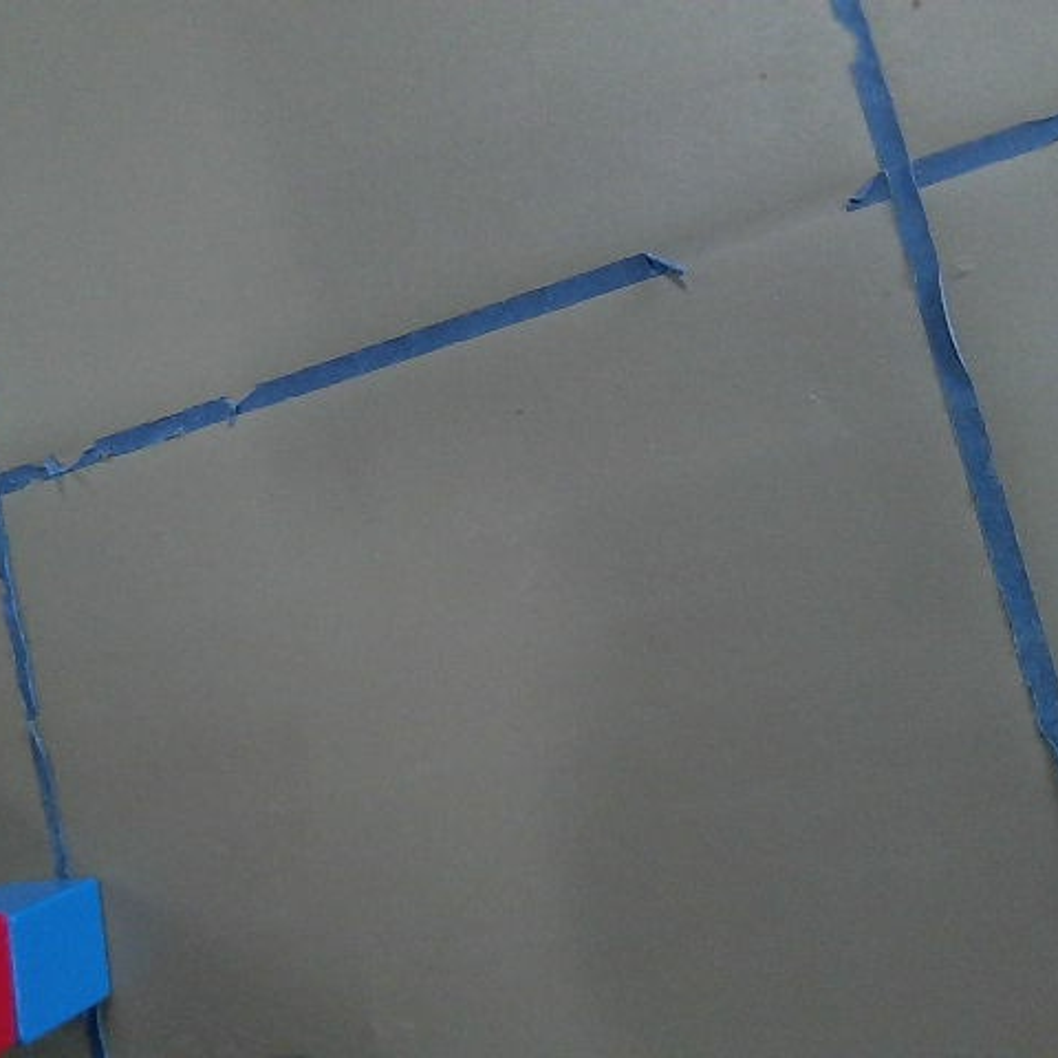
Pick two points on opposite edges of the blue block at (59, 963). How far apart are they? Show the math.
Real size ≈ 5.8 cm
Opposite edges: (15, 885), (85, 1009)
Apparent size = sqrt((85 - 15)^2 + (1009 - 885)^2) = 142 px
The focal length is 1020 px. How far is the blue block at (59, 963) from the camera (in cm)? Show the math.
Depth = focal length * real size / apparent size = 1020 * 5.8 / 142 = 41.7 cm
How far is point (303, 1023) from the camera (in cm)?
40.5
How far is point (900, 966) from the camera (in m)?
0.345
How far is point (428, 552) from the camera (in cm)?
39.5
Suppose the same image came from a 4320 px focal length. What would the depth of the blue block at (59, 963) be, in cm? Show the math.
Depth = focal length * real size / apparent size = 4320 * 5.8 / 142 = 176.5 cm
